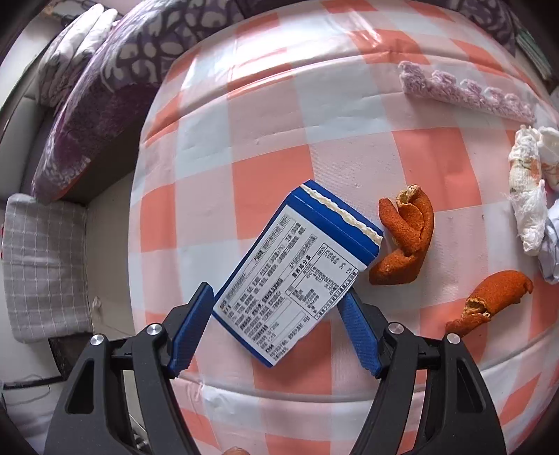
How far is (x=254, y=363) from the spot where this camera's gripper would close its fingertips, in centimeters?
6.0

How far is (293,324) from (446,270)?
0.097 metres

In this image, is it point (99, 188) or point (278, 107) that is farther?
point (99, 188)

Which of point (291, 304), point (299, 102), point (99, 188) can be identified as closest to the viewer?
point (291, 304)

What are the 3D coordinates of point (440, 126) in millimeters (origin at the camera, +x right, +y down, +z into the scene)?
(112, -71, 100)

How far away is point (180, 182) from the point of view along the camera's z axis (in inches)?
6.50

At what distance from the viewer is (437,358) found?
56mm

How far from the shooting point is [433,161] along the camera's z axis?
10.4 centimetres

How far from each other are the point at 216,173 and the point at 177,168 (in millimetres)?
45

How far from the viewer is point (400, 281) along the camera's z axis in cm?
9.7

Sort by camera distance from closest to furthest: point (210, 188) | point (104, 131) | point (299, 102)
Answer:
point (299, 102)
point (210, 188)
point (104, 131)

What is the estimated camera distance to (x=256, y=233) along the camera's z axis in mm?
139

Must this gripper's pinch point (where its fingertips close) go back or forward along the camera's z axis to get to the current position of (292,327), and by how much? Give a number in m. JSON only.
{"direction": "back", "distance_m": 0.021}

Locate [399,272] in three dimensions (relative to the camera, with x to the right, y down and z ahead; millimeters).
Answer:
(62, 20, 94)

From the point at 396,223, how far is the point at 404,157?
0.157 feet

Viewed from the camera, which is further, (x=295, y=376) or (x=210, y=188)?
(x=210, y=188)

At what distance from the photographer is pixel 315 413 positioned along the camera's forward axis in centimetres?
11.1

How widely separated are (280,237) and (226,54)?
8.30 inches

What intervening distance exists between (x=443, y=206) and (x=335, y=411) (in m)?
0.153

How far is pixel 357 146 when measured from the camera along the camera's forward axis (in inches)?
4.76

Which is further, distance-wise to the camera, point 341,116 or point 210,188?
point 210,188

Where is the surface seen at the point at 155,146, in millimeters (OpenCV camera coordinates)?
(-123, -88, 185)

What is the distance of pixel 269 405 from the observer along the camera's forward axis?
0.123 meters

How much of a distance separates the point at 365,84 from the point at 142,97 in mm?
412

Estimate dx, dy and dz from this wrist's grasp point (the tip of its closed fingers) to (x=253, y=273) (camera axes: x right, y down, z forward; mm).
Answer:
(-12, -12, -12)

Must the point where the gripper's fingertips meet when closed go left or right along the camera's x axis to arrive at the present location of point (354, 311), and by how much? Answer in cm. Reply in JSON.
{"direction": "right", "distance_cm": 3.7}

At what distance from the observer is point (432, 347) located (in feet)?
0.203
